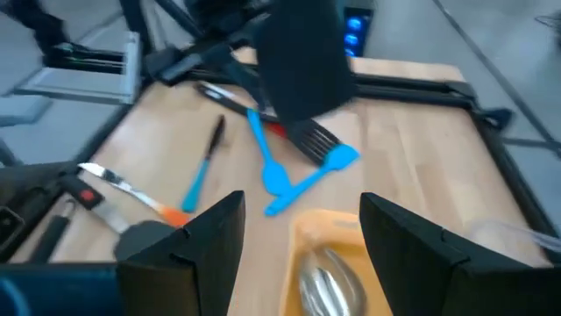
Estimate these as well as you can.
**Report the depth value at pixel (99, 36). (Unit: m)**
2.54 m

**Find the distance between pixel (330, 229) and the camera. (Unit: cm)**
36 cm

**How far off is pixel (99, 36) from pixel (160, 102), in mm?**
2559 mm

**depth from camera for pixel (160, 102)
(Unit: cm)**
61 cm

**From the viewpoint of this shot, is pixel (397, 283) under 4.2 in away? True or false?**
true

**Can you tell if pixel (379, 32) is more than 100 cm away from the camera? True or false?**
true

